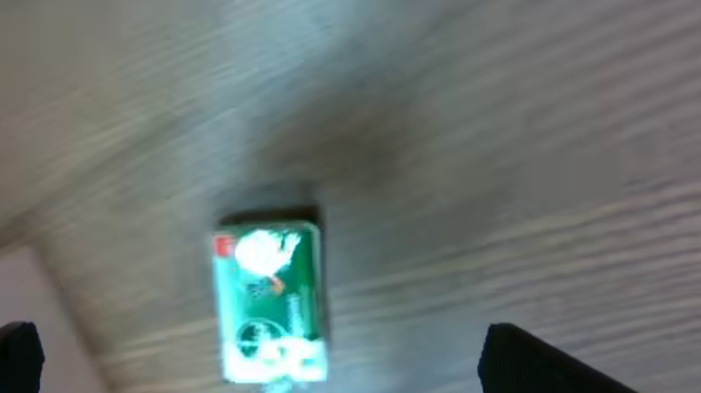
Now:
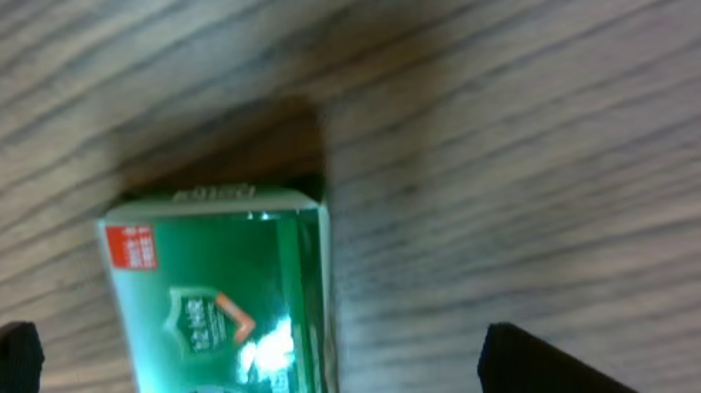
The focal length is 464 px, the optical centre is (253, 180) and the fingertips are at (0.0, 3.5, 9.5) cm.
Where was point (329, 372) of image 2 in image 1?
[322, 314]
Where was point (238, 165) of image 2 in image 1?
[276, 211]
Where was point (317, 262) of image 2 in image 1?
[313, 254]
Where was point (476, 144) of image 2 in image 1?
[407, 195]
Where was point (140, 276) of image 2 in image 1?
[229, 261]
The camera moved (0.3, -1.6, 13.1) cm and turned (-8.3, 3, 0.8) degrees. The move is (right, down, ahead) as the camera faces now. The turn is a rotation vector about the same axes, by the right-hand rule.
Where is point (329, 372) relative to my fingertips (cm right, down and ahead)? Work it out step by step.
Match in image 1: (322, 314)
Lens distortion: small
With the camera's turn undone = (322, 314) rotated by (8.3, -3, -0.8) degrees = (297, 242)
Disparity in y = 242 - 372 = -130 px
Pixels from centre = 242 - 180 = 62 px
Depth = (focal length * move down - pixels from centre * move ahead) / disparity = (464 * (-1.6) - 62 * 13.1) / (-130) = (-742.4 - 812.2) / (-130) = -1554.6 / (-130) = 12.0 cm
Right of the camera = (x - centre x) * depth / focal length = (329 - 253) * 12.0 / 464 = 2.0 cm
Down from the camera = (y - centre y) * depth / focal length = (372 - 180) * 12.0 / 464 = 5.0 cm
From the fingertips = (right, down, depth) - fingertips = (2.0, 5.0, 12.0) - (0.0, 3.5, 9.5) = (2.0, 1.5, 2.5) cm
Between the fingers? no
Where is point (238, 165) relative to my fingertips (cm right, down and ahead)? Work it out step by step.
Match in image 1: (276, 211)
Lens distortion: small
With the camera's turn undone = (276, 211) rotated by (8.3, -3, -0.8) degrees = (252, 143)
Disparity in y = 143 - 165 = -22 px
Pixels from centre = 143 - 180 = -37 px
Depth = (focal length * move down - pixels from centre * move ahead) / disparity = (464 * (-1.6) - (-37) * 13.1) / (-22) = (-742.4 - (-484.7)) / (-22) = -257.7 / (-22) = 11.7 cm
Right of the camera = (x - centre x) * depth / focal length = (238 - 253) * 11.7 / 464 = -0.4 cm
Down from the camera = (y - centre y) * depth / focal length = (165 - 180) * 11.7 / 464 = -0.4 cm
From the fingertips = (right, down, depth) - fingertips = (-0.4, -0.4, 11.7) - (0.0, 3.5, 9.5) = (-0.4, -3.9, 2.2) cm
Between the fingers? no
